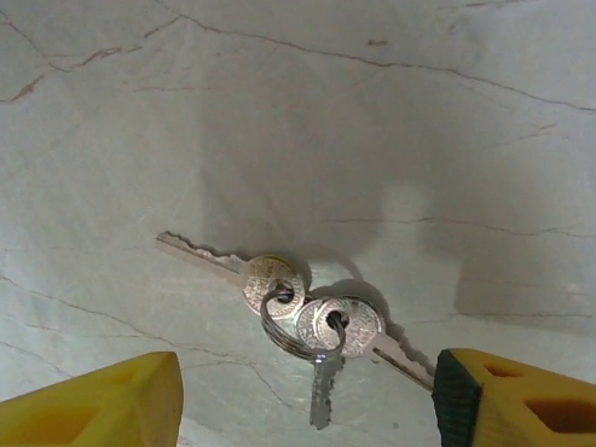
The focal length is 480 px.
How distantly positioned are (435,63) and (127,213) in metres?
0.08

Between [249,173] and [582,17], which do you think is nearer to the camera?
[582,17]

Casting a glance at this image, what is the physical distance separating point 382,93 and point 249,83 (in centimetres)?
2.9

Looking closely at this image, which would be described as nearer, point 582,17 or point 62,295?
point 582,17

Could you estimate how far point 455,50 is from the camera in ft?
0.29

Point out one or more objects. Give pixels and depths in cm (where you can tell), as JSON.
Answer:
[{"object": "key", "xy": [265, 283], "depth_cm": 11.7}, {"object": "ring", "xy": [289, 324]}]

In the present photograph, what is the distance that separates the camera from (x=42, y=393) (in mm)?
75

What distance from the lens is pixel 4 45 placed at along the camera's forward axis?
11.3 centimetres

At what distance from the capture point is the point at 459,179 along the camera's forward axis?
97mm

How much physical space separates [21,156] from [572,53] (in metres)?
0.13

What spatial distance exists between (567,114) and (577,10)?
0.061 ft

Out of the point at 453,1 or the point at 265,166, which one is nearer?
the point at 453,1

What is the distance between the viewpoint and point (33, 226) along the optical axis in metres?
0.13

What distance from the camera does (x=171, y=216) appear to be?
0.12 m

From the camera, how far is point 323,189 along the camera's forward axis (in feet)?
0.35

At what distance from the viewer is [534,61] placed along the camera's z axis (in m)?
0.09

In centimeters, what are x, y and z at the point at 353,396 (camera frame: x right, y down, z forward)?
(1.4, 4.4, 12.2)

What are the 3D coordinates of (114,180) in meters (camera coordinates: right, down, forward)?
(-0.046, -0.011, 0.118)
